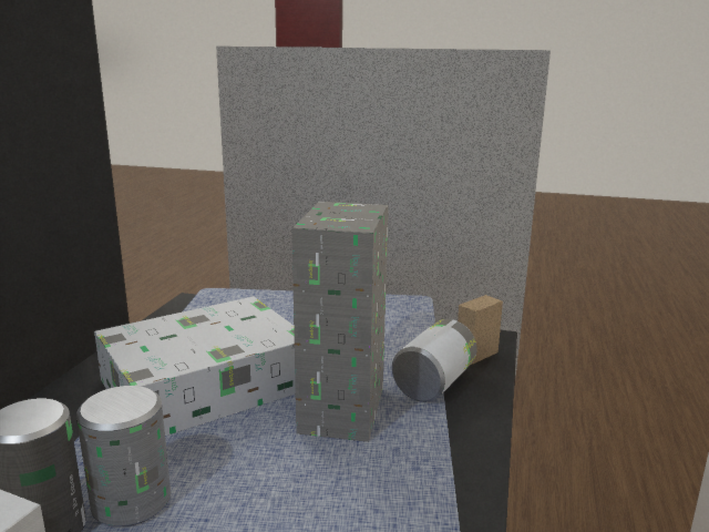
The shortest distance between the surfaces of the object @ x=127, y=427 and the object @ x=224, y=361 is 2.3 inches.
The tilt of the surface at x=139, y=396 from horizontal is 0 degrees.
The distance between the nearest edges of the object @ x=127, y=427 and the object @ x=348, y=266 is 6.0 inches.
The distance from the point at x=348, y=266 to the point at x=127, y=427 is 10.1 inches.
